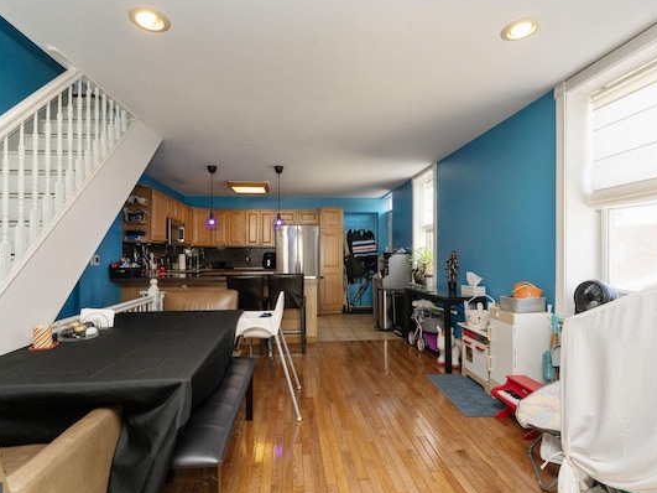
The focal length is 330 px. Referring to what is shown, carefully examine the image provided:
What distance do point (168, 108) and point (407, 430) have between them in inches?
128

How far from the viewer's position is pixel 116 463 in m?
1.15

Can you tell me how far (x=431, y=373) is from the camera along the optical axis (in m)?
3.58

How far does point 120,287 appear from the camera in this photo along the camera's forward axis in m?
4.14

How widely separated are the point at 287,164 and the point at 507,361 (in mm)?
3493

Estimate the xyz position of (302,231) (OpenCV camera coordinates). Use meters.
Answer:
(-0.56, -0.32, 6.78)

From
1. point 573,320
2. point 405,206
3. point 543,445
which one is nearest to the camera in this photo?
point 573,320

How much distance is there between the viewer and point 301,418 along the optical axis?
8.27 ft

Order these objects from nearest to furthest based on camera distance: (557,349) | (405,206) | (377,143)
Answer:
(557,349), (377,143), (405,206)

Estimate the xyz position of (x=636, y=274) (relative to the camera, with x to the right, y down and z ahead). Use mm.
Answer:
(2061, 186, 2321)

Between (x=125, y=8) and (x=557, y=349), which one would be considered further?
(x=557, y=349)

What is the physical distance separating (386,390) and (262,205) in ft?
16.5

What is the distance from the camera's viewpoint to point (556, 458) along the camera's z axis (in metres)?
1.89

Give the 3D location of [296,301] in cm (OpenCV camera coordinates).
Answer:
(-42, 70, 419)

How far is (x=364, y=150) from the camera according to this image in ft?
13.5

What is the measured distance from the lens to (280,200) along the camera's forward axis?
723cm

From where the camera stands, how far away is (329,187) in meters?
6.32

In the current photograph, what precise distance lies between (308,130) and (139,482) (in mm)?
3093

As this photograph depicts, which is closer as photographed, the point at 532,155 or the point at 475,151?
the point at 532,155

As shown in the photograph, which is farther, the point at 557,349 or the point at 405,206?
the point at 405,206

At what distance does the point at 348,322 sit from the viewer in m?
6.22

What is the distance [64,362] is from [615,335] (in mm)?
2092

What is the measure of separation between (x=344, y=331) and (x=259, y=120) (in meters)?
3.66
